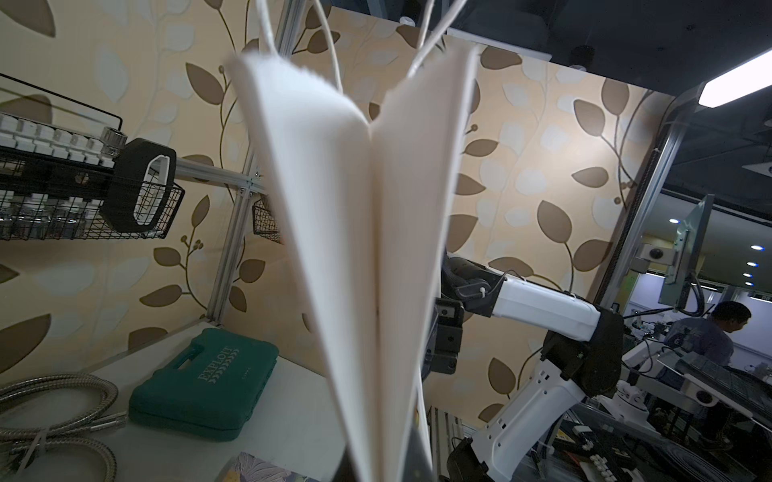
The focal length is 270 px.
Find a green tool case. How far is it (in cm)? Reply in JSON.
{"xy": [199, 399], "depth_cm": 48.6}
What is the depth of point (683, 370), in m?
0.496
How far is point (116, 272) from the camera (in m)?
0.545
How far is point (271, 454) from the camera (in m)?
0.491
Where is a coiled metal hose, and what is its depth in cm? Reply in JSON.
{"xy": [87, 422], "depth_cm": 41.7}
